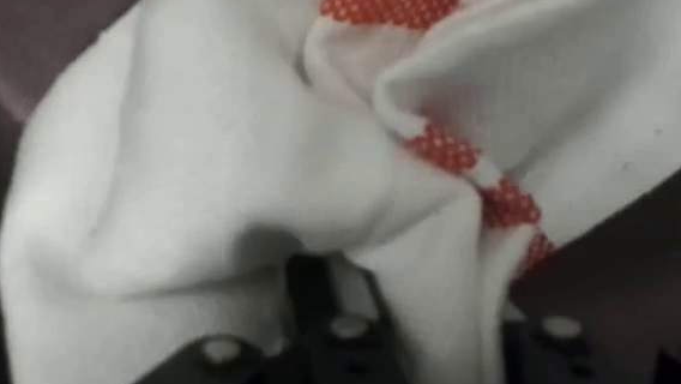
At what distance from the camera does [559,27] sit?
0.526ft

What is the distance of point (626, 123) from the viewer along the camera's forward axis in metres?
0.175

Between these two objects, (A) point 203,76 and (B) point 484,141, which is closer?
(A) point 203,76

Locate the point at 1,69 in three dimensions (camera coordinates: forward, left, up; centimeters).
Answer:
(16.8, 6.7, 2.5)

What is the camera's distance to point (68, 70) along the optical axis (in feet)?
0.513

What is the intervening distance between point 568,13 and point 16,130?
10.6cm

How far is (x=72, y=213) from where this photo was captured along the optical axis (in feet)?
0.483

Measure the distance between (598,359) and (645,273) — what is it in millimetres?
68

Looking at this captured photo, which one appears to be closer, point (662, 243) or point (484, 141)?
point (484, 141)

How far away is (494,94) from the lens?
6.35 inches

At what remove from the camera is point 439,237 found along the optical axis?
0.146 meters

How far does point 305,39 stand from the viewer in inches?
6.07

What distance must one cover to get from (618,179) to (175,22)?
0.293 feet

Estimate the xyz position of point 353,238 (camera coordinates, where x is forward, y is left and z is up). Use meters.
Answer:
(0.146, -0.002, -0.008)

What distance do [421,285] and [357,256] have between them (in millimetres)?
12

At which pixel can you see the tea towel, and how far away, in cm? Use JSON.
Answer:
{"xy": [319, 132], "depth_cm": 14.5}

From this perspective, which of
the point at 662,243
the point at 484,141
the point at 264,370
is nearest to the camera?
the point at 264,370

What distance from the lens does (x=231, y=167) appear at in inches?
5.58
